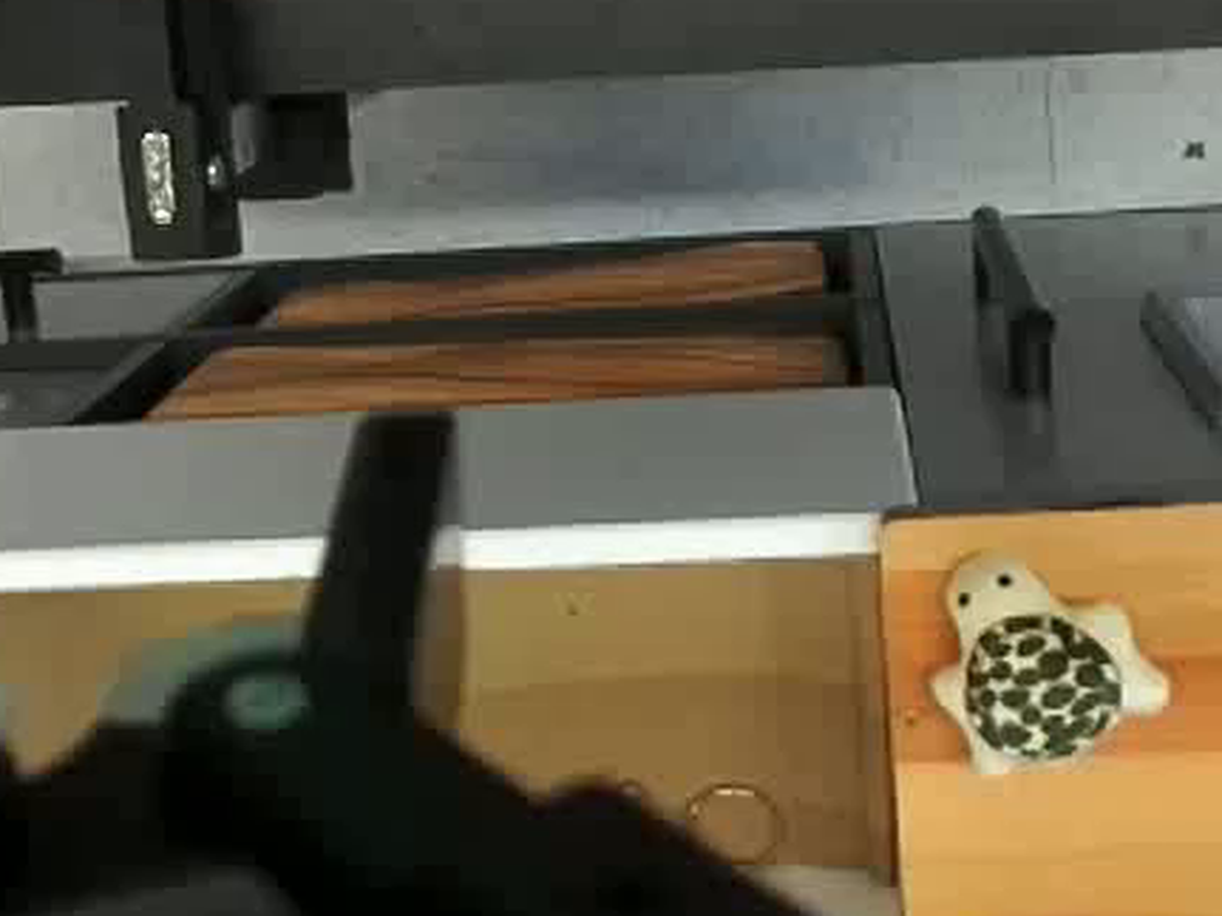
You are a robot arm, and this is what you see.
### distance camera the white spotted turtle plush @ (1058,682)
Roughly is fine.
611 millimetres

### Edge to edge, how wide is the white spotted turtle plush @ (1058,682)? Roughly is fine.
59 millimetres

